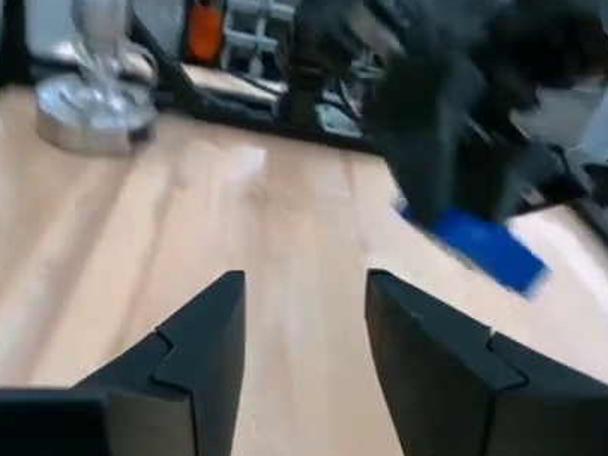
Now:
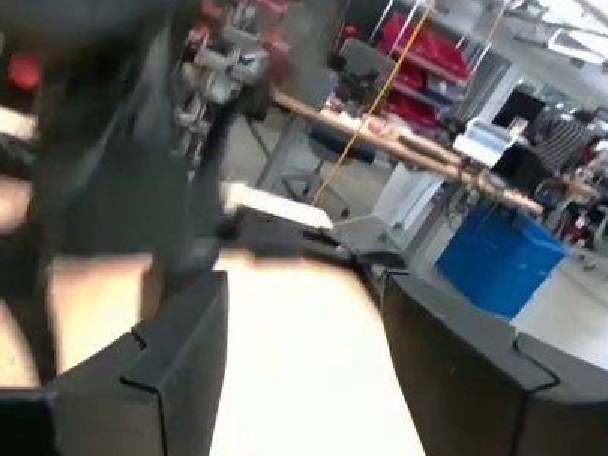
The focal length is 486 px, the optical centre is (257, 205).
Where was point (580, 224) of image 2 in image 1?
out of view
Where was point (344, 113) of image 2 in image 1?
hidden
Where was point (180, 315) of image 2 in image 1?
on the gripper
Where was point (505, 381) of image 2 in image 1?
on the gripper
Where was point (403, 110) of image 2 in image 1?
out of view
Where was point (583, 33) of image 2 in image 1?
out of view
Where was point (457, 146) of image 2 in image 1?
out of view
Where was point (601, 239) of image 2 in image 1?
out of view
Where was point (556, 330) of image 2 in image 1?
out of view
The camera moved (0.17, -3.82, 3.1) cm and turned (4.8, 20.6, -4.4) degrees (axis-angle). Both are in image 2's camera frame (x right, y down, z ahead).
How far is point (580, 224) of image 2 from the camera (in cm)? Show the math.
Same point in image 1: out of view, so can't triangulate
Depth ≈ 497.5 cm
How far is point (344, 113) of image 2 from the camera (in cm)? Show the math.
Same point in image 1: hidden, so can't triangulate
Depth ≈ 233.9 cm
